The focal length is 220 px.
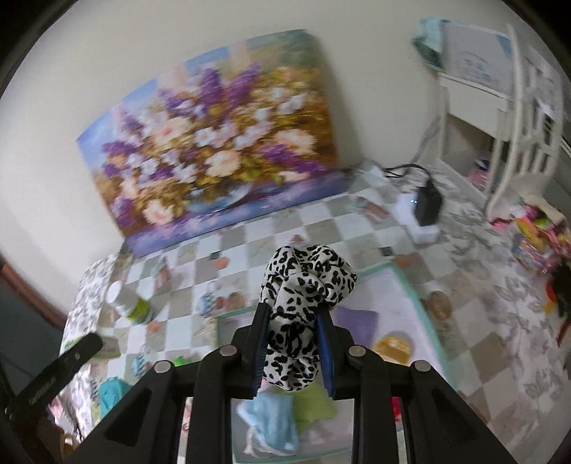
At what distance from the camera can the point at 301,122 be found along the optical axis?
0.393m

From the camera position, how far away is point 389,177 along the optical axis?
1.592 ft

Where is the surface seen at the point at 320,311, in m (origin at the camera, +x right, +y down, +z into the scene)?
(0.016, 0.032, 0.113)

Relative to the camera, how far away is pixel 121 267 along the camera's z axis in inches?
19.78

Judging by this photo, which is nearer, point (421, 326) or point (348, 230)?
point (421, 326)

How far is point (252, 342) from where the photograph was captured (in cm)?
8.6

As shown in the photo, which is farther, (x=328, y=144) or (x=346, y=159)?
(x=346, y=159)

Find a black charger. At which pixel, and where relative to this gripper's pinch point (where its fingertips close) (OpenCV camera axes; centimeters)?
(426,207), offset (22.7, -11.0, 18.0)

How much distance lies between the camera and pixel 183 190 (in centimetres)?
44.5

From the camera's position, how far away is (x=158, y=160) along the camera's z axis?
393 mm

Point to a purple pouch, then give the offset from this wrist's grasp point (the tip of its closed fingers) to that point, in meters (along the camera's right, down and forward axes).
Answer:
(357, 322), offset (0.094, 0.063, 0.158)

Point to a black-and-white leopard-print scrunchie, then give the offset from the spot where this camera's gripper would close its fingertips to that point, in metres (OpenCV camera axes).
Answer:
(304,281), offset (0.007, -0.020, -0.008)

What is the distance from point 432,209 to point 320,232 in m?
0.219

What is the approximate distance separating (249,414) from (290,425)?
54 mm

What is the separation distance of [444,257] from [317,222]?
0.862ft

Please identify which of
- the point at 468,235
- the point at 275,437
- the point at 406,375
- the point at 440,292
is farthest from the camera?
the point at 468,235

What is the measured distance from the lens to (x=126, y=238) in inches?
19.21

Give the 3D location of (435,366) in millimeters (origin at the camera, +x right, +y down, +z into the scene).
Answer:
(200, 157, 220)

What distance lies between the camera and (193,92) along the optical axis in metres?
0.324

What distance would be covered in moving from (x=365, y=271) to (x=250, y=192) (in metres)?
0.300
